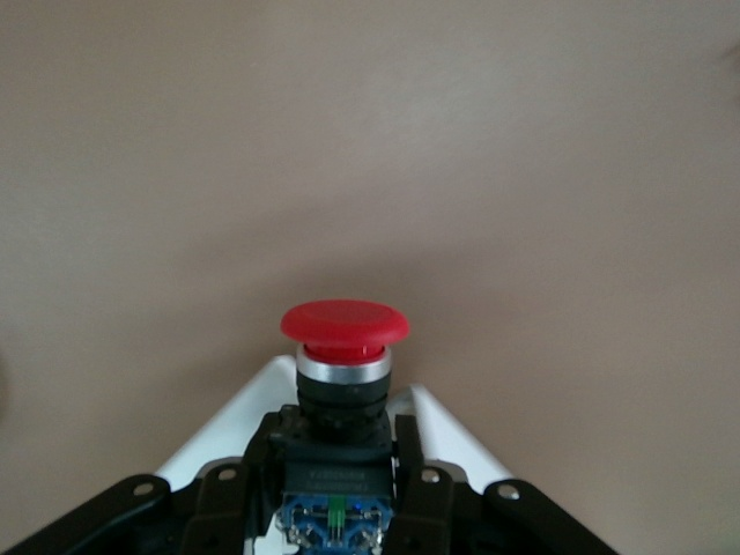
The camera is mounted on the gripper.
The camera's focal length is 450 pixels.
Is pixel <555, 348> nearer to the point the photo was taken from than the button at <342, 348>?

no

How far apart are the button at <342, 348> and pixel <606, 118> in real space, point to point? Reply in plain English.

38.0 centimeters

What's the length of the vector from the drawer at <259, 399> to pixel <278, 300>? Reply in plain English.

About 13.3 centimeters, straight-line.

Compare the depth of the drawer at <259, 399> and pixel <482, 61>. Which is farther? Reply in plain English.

My answer is pixel <482, 61>.

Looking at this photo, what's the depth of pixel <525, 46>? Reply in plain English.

Somewhere near 38.8 centimeters.

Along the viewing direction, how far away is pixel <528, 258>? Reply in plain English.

42.5 centimeters, roughly.

